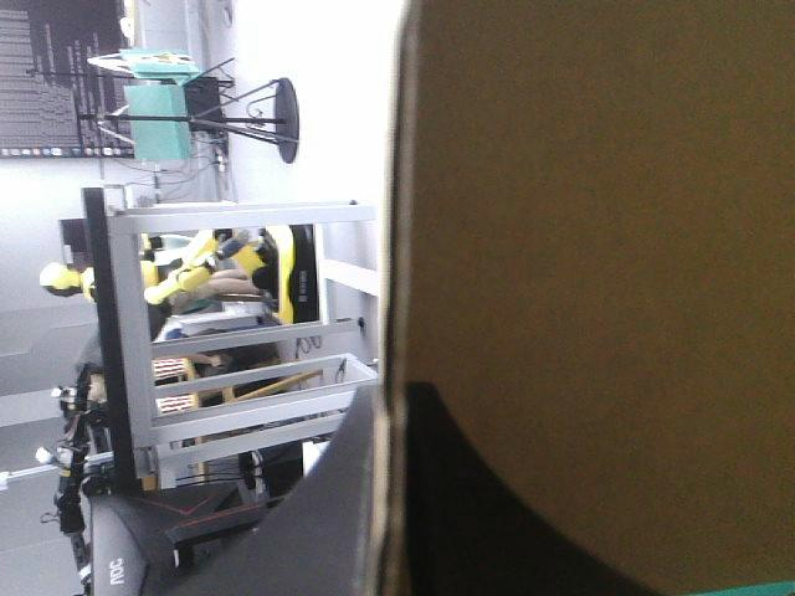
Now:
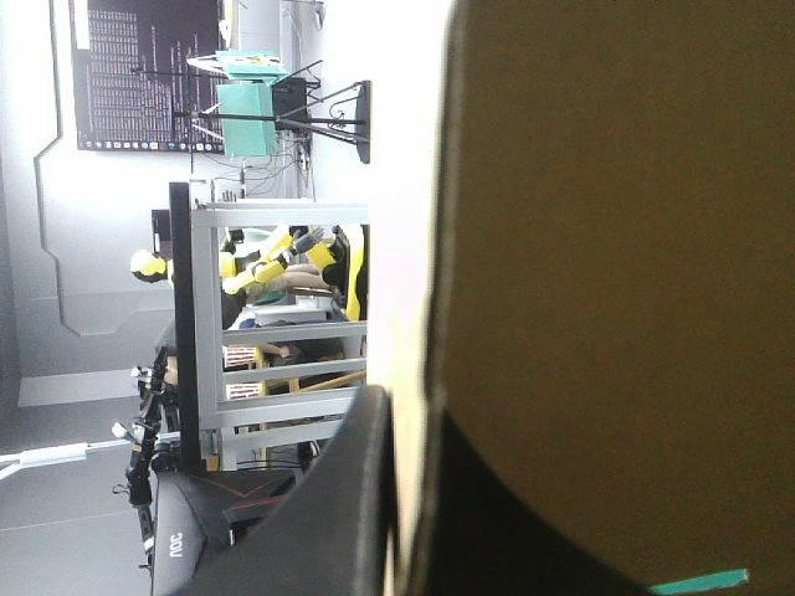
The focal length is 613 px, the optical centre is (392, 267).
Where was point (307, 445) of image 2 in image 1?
[248, 455]
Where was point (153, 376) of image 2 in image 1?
[77, 396]
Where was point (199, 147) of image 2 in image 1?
[107, 151]
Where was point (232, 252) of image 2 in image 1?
[153, 260]
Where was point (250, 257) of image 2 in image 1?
[172, 265]
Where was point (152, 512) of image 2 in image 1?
[86, 539]
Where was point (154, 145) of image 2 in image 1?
[57, 151]
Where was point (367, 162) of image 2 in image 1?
[290, 161]
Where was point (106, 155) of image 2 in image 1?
[4, 163]
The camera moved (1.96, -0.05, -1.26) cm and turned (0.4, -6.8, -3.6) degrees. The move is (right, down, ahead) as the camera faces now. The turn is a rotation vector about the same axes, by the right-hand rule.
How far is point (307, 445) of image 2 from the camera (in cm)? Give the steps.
In image 1: (248, 455)
Lens distortion: small
Without the rotation = (248, 455) rotated by (-0.4, 6.8, 3.6) degrees = (311, 449)
Shift in x = 311 - 307 = 4 px, too small to triangulate
Estimated depth ≈ 195.0 cm
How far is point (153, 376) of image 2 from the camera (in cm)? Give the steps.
In image 1: (77, 396)
Lens distortion: small
Without the rotation = (77, 396) rotated by (-0.4, 6.8, 3.6) degrees = (157, 377)
Shift in x = 157 - 153 = 4 px, too small to triangulate
Estimated depth ≈ 187.0 cm
